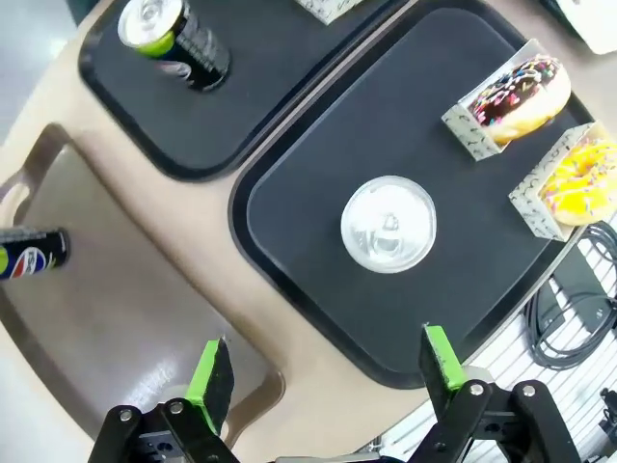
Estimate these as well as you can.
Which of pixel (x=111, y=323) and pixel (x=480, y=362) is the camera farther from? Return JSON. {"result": "pixel (x=480, y=362)"}
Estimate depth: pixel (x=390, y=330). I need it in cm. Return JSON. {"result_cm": 30.7}
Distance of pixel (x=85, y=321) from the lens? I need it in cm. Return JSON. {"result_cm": 34.0}
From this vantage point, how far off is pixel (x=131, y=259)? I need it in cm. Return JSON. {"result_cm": 32.5}
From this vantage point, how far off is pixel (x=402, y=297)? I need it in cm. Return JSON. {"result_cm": 30.3}
